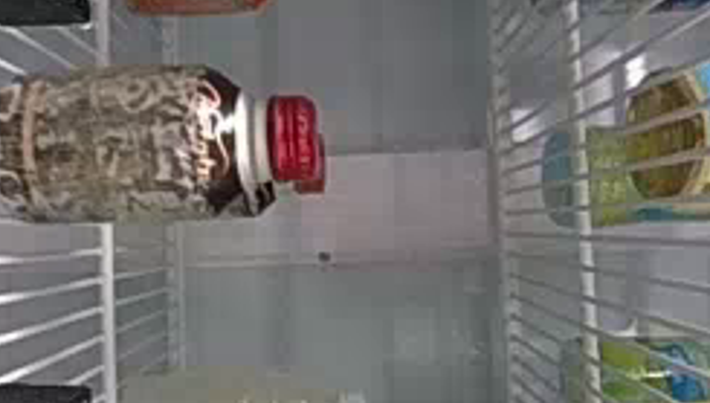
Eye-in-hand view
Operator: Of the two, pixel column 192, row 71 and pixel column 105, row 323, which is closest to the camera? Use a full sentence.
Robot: Of pixel column 192, row 71 and pixel column 105, row 323, the shallower in depth is pixel column 192, row 71.
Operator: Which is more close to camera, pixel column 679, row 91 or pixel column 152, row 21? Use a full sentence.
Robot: Of pixel column 679, row 91 and pixel column 152, row 21, the shallower in depth is pixel column 679, row 91.
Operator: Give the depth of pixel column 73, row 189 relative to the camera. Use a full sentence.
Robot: In camera coordinates, pixel column 73, row 189 has a depth of 0.246 meters.
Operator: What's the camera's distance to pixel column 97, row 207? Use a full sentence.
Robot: The distance from the camera to pixel column 97, row 207 is 0.253 meters.
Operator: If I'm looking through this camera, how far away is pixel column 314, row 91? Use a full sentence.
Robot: Looking through the camera, pixel column 314, row 91 is about 0.555 meters away.
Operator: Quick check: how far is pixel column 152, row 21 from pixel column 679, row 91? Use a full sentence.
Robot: The straight-line distance between pixel column 152, row 21 and pixel column 679, row 91 is 0.413 meters.
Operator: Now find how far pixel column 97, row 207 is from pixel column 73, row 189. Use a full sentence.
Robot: distance from pixel column 73, row 189 to pixel column 97, row 207 is roughly 0.012 meters
